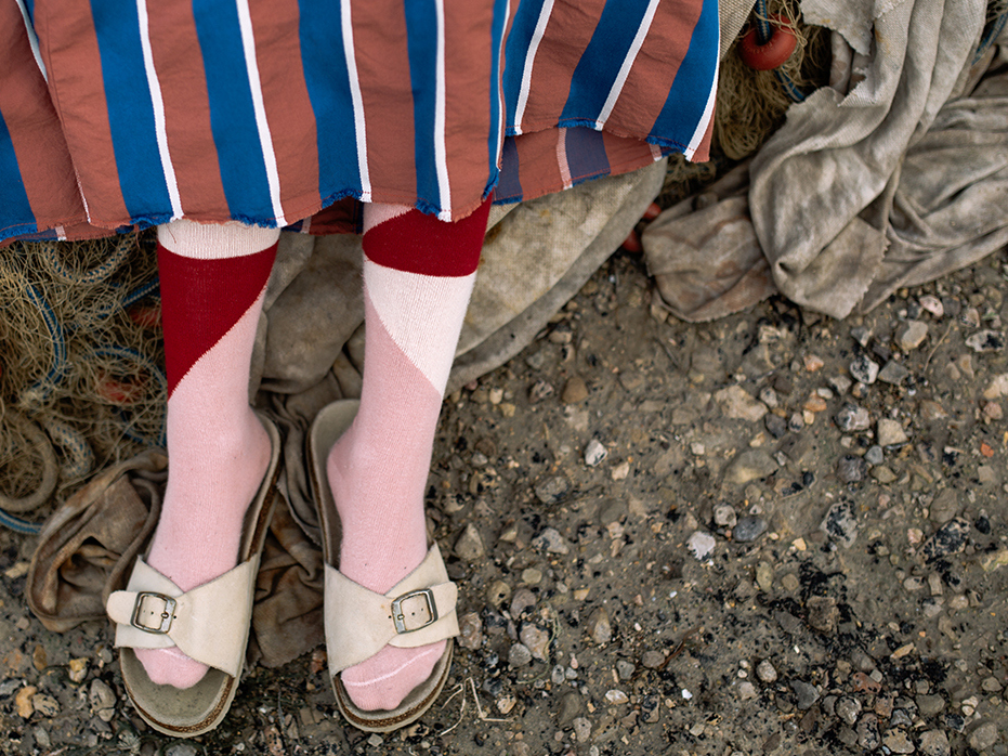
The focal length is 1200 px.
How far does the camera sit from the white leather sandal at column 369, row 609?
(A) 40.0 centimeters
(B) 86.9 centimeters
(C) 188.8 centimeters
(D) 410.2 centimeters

(B) 86.9 centimeters

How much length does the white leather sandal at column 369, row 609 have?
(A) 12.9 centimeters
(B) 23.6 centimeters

(B) 23.6 centimeters

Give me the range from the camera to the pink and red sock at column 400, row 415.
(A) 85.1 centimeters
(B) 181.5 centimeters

(A) 85.1 centimeters

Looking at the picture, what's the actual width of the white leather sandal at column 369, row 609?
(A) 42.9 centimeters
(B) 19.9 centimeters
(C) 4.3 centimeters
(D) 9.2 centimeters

(D) 9.2 centimeters

